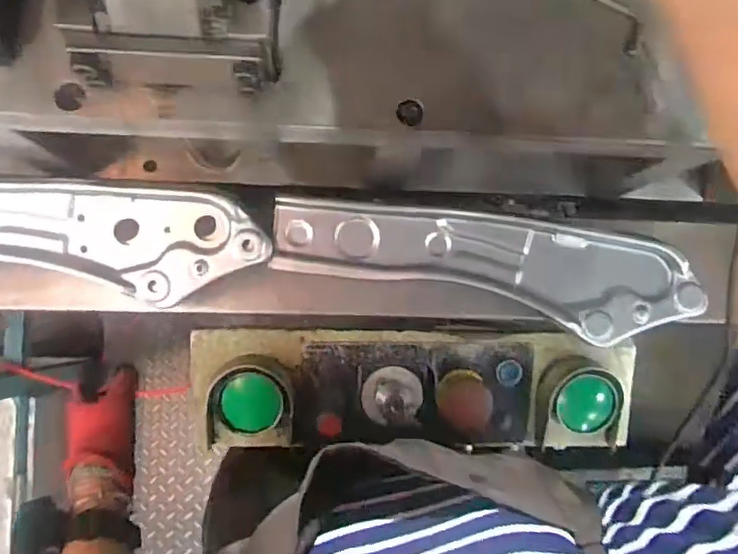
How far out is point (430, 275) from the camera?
62.6 cm

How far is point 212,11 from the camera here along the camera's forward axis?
368mm

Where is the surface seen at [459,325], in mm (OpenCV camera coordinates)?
(101, 54, 667)

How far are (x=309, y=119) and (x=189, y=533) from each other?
573 mm

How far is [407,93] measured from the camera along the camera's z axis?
62.0 cm

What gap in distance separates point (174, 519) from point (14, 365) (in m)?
0.45

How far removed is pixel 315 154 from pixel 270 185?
5.9 centimetres

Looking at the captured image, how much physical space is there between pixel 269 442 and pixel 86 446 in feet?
0.60

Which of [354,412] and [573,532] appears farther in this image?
[354,412]

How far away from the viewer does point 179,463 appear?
82.7cm

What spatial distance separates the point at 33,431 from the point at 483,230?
87.8cm

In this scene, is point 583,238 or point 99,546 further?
point 583,238

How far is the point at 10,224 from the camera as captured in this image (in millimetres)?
577

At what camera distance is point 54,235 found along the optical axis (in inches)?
22.80

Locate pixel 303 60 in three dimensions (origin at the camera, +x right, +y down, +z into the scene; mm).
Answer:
(-66, -217, 602)

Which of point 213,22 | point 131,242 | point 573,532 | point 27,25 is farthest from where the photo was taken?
point 131,242

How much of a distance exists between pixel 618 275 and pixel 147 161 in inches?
19.70

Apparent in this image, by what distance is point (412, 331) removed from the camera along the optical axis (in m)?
0.67

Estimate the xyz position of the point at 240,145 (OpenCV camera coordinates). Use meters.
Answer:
(-0.133, -0.136, 0.619)

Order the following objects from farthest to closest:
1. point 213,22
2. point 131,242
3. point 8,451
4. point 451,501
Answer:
point 8,451 > point 131,242 > point 213,22 > point 451,501

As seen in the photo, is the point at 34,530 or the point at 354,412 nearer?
the point at 34,530

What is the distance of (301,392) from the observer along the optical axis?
662 mm

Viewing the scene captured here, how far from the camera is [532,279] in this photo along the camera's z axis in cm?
61.2
